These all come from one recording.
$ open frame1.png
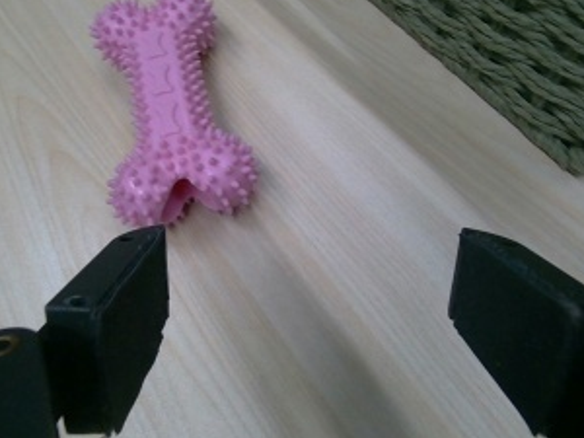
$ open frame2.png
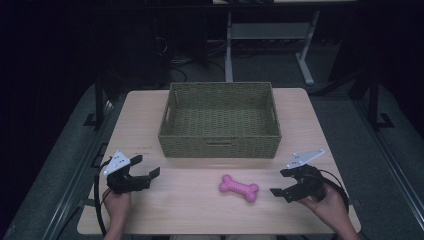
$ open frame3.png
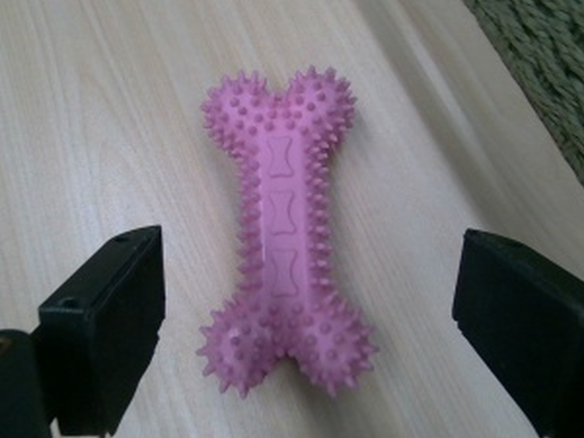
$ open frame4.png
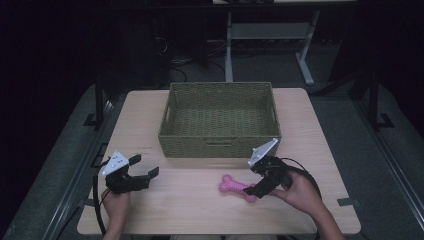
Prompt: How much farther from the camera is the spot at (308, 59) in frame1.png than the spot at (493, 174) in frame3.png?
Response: 3.1 cm.

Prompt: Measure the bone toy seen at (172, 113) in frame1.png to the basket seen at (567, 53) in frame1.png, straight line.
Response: 14.3 cm.

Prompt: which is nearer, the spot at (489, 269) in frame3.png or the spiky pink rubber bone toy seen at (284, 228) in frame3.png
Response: The spot at (489, 269) in frame3.png.

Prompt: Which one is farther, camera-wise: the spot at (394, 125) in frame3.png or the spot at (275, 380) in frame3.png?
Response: The spot at (394, 125) in frame3.png.

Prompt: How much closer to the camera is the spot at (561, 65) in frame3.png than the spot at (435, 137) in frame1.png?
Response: 2.5 cm.

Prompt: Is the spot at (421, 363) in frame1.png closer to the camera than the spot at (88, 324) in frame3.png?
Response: No.

